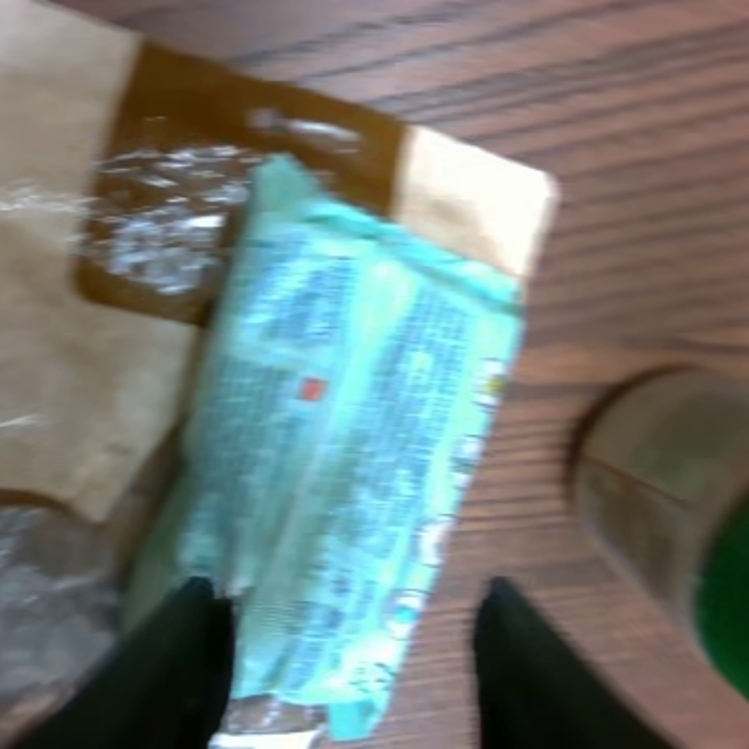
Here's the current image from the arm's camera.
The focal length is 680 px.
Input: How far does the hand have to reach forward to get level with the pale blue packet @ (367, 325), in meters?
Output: 0.065 meters ahead.
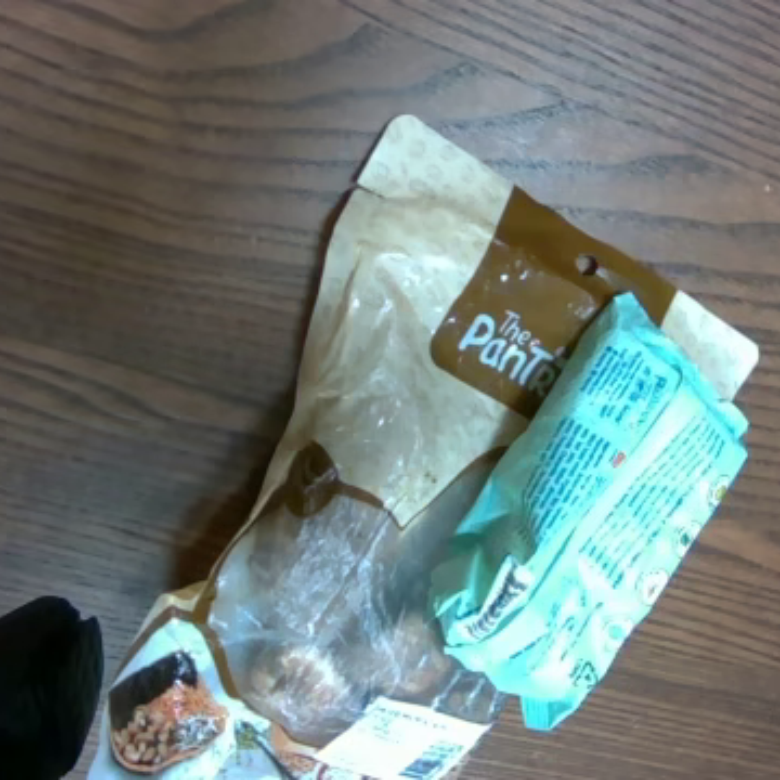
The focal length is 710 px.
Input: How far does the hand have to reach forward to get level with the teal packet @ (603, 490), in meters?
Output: 0.109 meters ahead.
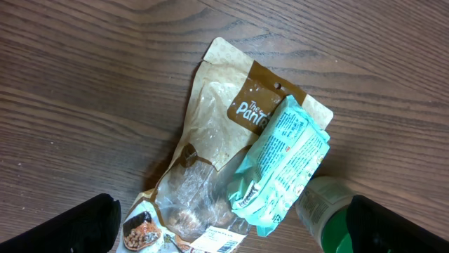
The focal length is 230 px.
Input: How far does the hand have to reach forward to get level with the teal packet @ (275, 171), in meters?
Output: 0.103 meters ahead.
